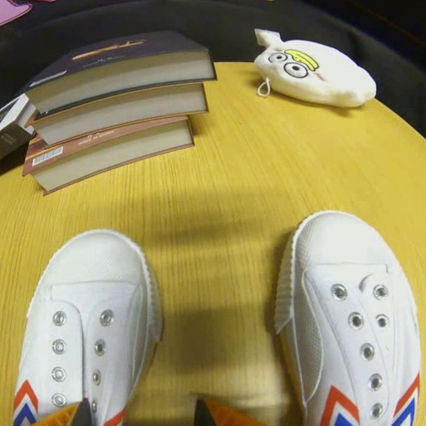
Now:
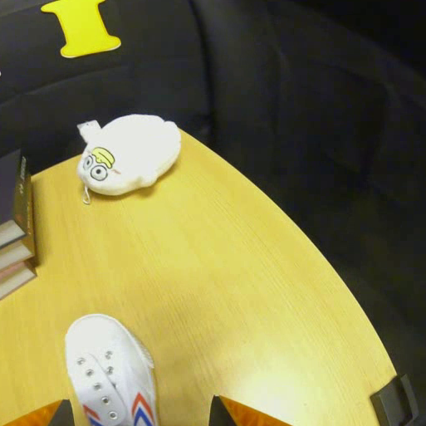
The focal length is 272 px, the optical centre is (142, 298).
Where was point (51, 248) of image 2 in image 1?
[215, 123]
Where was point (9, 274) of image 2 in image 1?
[155, 128]
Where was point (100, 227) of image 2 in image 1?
[289, 121]
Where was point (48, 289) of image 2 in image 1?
[215, 166]
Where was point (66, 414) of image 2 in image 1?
on the gripper
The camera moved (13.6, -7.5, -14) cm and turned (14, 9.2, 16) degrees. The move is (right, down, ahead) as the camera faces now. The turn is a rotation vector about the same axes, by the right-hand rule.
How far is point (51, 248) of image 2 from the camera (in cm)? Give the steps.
Match in image 1: (215, 123)
Lens distortion: too large to triangulate
Depth by eye ≈ 43.3 cm
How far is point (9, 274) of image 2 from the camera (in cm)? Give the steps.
Match in image 1: (155, 128)
Lens distortion: too large to triangulate
Depth by eye ≈ 38.1 cm
